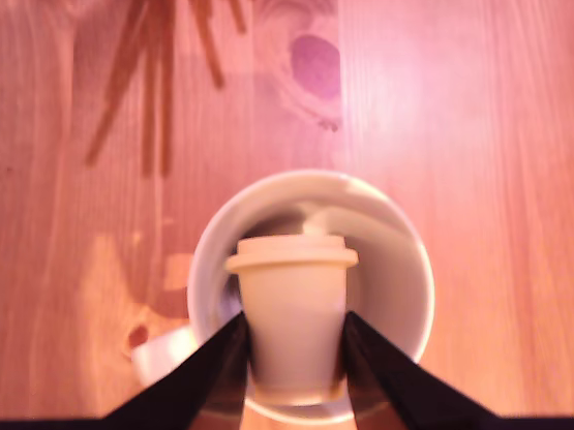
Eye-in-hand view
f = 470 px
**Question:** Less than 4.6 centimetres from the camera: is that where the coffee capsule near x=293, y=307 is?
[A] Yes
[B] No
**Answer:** [B] No

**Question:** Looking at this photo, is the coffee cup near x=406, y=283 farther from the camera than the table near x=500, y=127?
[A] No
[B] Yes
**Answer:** [A] No

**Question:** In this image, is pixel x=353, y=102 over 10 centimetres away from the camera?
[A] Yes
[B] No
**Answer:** [A] Yes

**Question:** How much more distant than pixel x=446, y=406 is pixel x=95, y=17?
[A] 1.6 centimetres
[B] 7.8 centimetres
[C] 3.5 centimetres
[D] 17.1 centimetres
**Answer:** [D] 17.1 centimetres

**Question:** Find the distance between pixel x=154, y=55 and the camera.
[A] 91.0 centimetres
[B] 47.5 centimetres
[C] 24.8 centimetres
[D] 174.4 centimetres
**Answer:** [C] 24.8 centimetres

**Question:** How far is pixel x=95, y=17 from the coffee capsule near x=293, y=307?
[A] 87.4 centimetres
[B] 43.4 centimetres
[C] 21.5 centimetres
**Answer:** [C] 21.5 centimetres

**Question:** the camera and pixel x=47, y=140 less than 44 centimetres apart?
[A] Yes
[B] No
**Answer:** [A] Yes

